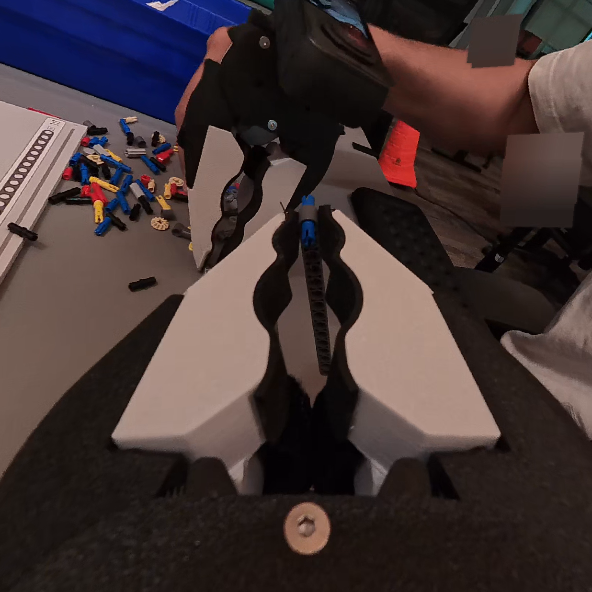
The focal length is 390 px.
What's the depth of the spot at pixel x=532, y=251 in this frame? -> 251 cm.
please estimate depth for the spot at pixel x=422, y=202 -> 241 cm.
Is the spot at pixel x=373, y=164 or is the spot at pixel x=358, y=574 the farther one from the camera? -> The spot at pixel x=373, y=164.
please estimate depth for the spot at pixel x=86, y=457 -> 7 cm.
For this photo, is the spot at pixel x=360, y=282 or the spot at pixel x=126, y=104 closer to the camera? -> The spot at pixel x=360, y=282.
